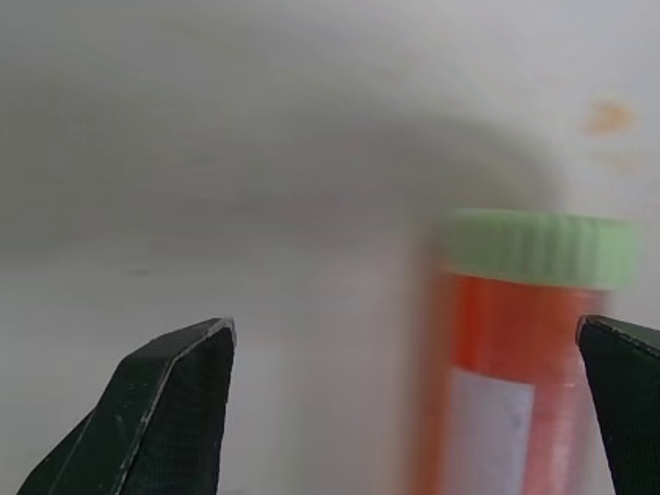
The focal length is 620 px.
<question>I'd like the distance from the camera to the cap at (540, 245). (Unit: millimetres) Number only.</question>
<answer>118</answer>
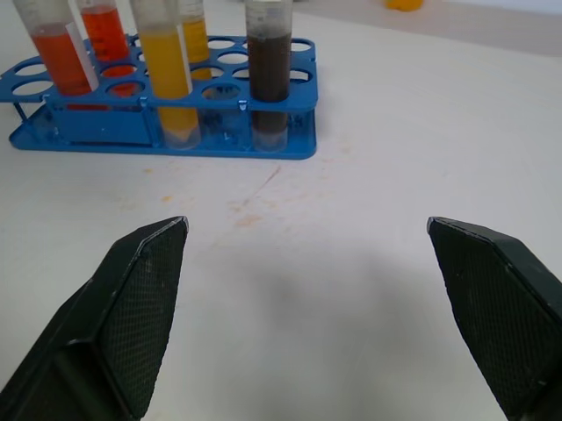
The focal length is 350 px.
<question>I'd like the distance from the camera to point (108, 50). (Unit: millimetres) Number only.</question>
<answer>286</answer>
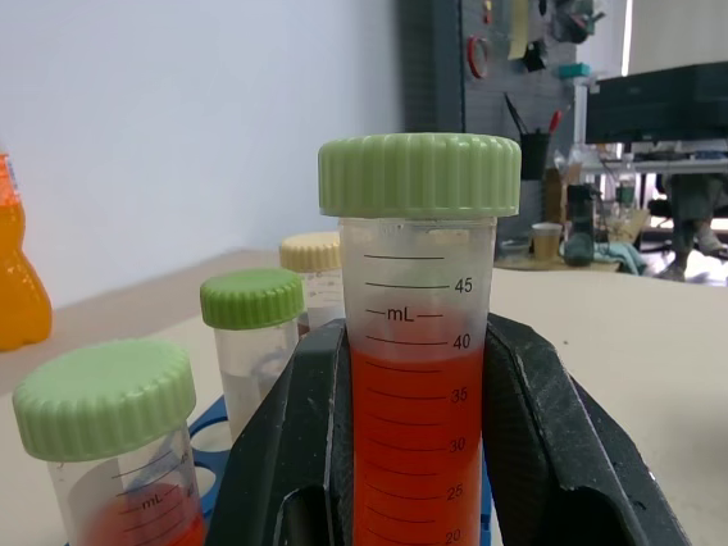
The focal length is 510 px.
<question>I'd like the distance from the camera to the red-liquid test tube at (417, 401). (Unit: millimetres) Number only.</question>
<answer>83</answer>
